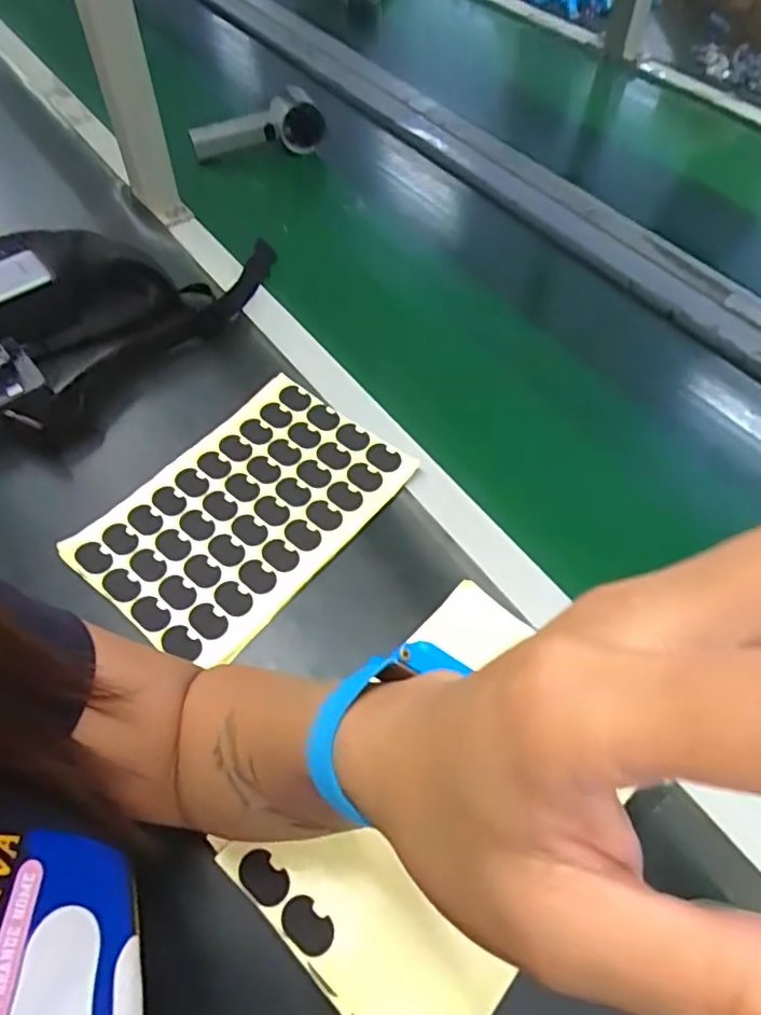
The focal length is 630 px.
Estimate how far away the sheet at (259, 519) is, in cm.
46.7
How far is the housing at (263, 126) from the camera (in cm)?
77.4
